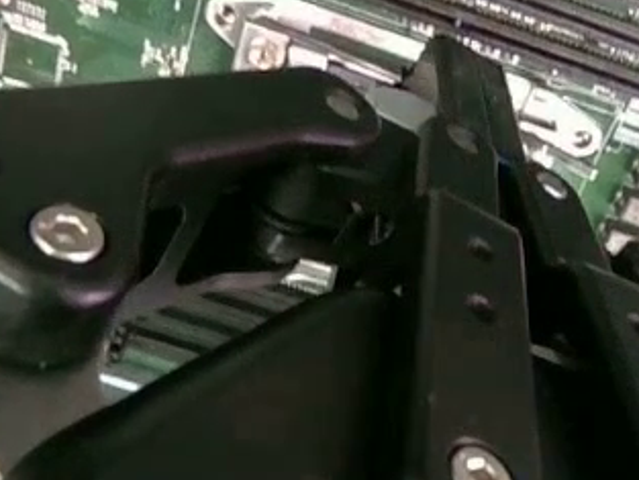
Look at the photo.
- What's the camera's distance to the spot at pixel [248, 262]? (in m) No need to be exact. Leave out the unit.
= 0.11
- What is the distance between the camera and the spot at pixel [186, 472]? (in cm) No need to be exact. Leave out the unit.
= 6
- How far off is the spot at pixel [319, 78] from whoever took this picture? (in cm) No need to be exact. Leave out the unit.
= 11
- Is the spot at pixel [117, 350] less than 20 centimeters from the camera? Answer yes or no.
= no
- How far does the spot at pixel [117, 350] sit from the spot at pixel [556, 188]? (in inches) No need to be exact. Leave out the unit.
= 7
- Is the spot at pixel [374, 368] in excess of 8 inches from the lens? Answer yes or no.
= no
